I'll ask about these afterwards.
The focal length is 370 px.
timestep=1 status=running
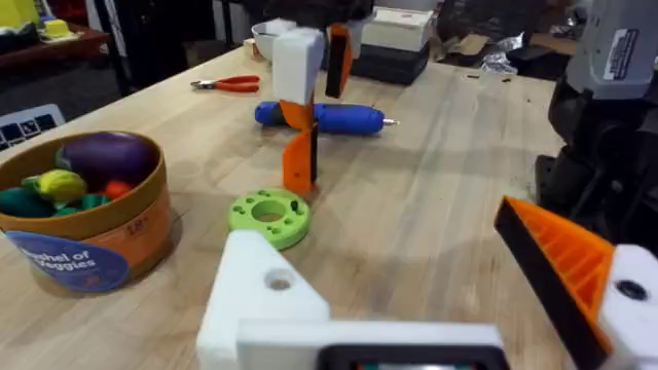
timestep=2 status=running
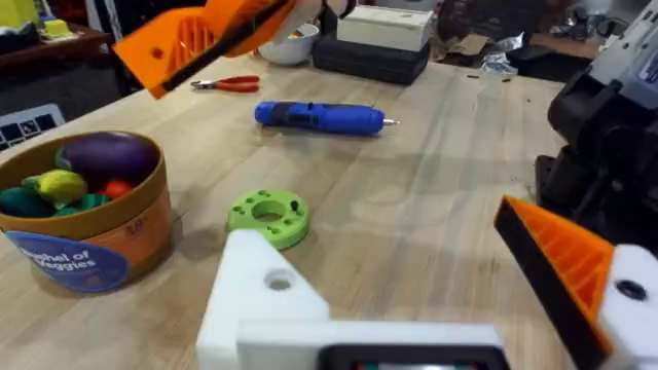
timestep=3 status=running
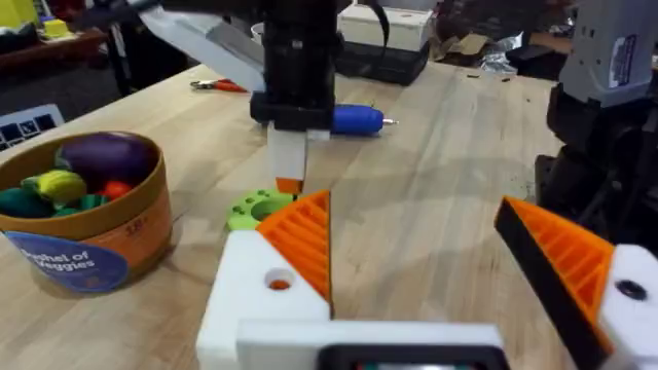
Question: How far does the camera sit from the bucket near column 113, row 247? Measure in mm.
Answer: About 308mm from the camera.

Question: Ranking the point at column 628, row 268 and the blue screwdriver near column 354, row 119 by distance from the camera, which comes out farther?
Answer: I'd go with the blue screwdriver near column 354, row 119.

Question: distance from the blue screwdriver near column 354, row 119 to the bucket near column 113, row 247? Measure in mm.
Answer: The distance is about 375mm.

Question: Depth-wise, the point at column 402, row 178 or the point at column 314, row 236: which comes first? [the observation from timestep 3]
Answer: The point at column 314, row 236 is nearer.

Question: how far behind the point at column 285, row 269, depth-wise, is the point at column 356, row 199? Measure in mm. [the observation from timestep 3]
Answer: Around 328mm, I think.

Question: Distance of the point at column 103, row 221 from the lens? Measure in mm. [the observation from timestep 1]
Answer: Its depth is about 291mm.

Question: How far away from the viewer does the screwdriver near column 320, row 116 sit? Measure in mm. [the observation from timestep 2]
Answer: 578mm or so.

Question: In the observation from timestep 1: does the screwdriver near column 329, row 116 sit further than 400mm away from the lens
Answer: Yep.

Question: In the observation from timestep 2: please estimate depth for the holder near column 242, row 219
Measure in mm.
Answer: I'd estimate 396mm.

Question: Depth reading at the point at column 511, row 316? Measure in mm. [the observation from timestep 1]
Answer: 337mm, roughly.

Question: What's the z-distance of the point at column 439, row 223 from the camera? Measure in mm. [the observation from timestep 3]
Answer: About 434mm.

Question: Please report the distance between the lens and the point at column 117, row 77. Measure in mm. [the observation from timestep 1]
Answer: I'd estimate 2551mm.

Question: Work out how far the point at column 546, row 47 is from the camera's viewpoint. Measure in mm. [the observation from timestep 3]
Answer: 1524mm.

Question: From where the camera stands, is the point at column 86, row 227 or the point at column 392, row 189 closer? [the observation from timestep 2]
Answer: That would be the point at column 86, row 227.

